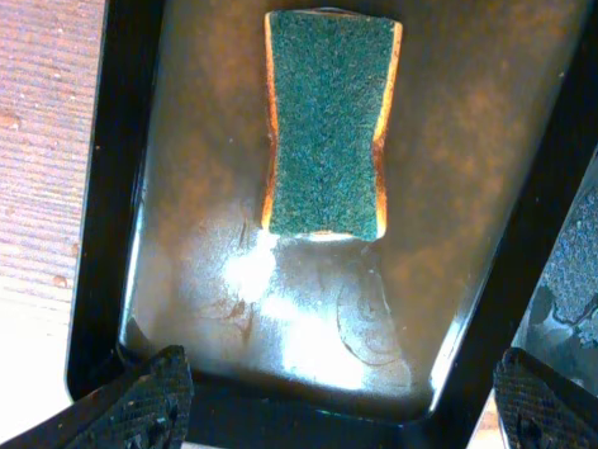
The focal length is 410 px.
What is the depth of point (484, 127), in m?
0.19
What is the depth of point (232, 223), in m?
0.20
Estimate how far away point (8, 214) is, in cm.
19.5
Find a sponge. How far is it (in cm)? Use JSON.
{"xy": [331, 46], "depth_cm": 15.2}
